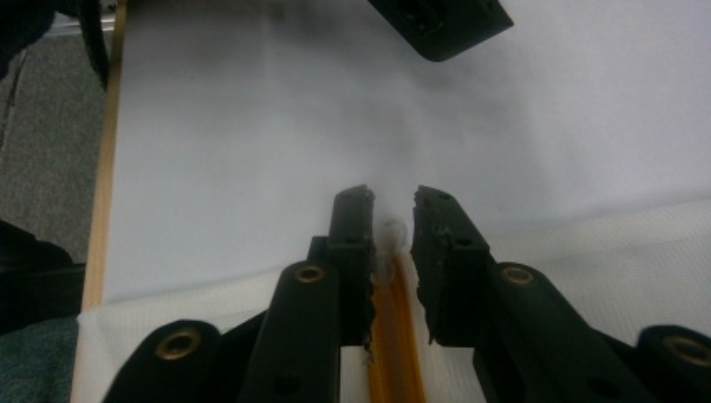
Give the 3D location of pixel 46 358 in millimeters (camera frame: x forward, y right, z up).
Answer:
(197, -168, -85)

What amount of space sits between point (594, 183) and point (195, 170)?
0.480ft

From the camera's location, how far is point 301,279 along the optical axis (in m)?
0.067

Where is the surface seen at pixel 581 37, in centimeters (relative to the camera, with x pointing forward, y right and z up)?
(15.5, 9.7, 7.0)

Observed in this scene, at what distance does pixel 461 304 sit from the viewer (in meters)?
0.074

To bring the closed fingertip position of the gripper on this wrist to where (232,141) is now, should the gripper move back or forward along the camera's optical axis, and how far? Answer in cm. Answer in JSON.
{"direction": "forward", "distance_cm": 2.8}

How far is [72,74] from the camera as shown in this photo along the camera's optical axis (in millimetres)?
965

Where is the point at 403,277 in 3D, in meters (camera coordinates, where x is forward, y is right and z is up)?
(0.101, 0.013, -0.021)

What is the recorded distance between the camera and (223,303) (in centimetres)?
11.5

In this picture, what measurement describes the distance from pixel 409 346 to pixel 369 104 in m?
0.090

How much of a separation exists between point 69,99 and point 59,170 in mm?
204

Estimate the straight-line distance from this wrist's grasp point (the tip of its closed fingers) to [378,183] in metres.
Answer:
0.024

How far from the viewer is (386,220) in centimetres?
12.3

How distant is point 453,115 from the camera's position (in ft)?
0.467

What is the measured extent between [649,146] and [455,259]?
116 millimetres

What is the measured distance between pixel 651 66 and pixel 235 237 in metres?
0.178

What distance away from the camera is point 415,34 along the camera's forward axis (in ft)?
0.328

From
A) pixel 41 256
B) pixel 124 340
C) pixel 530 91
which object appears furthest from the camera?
pixel 41 256

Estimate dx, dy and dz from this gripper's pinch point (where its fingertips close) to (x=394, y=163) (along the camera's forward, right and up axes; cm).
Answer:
(2.3, 0.6, 2.0)

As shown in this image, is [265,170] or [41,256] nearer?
[265,170]

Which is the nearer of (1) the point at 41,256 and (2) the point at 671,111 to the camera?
(2) the point at 671,111

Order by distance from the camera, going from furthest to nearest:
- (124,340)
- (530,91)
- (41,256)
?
(41,256)
(530,91)
(124,340)

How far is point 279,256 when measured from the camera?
0.404ft

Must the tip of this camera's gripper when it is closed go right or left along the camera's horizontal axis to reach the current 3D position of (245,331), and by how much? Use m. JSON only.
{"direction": "left", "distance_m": 0.028}

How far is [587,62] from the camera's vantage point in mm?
150

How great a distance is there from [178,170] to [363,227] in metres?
0.091
